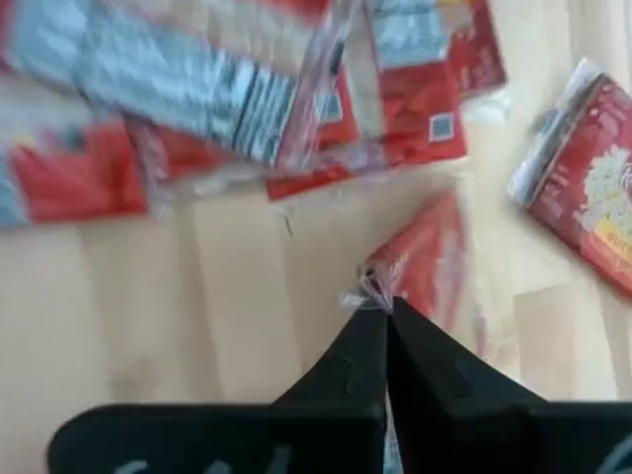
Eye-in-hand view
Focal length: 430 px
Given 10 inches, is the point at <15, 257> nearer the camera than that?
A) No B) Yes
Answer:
B) Yes
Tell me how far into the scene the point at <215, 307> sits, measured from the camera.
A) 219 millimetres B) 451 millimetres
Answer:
A) 219 millimetres
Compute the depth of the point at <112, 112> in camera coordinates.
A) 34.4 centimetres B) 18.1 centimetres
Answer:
B) 18.1 centimetres
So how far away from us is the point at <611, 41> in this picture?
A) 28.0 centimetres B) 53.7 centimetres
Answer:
A) 28.0 centimetres
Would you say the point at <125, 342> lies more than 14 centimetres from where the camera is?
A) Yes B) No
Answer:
A) Yes
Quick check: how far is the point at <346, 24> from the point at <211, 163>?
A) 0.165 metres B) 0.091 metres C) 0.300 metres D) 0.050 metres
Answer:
B) 0.091 metres
